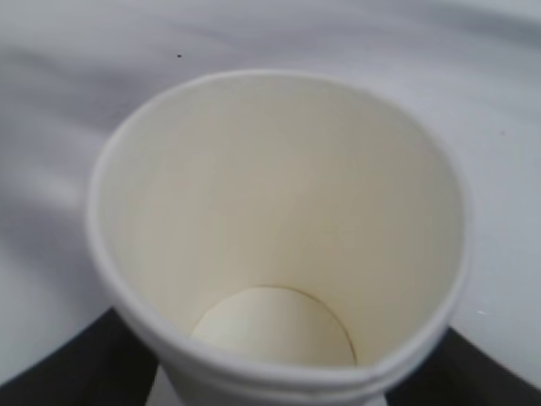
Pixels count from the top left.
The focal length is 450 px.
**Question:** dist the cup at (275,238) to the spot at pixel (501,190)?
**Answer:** Approx. 147mm.

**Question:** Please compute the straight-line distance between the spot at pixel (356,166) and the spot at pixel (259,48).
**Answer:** Approx. 240mm.

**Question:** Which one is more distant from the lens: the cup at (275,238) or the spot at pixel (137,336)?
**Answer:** The cup at (275,238).

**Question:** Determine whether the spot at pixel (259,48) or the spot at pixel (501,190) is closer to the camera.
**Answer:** The spot at pixel (501,190).

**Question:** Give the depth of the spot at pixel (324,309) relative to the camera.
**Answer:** Approx. 157mm.

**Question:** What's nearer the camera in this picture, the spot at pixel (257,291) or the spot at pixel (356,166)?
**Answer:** The spot at pixel (356,166).

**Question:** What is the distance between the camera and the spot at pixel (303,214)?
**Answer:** Approx. 135mm.

